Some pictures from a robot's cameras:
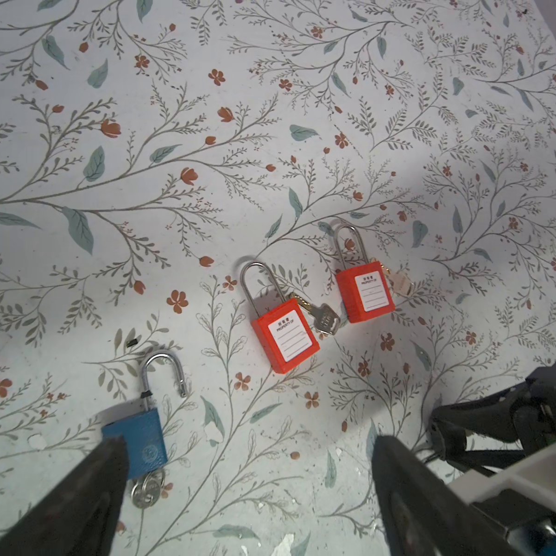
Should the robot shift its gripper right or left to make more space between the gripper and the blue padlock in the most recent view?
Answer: Right.
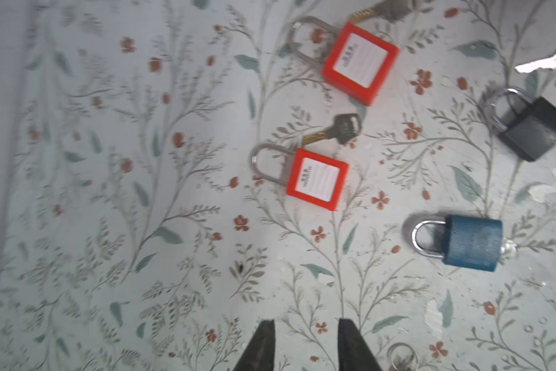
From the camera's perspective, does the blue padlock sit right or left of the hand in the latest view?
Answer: Right.
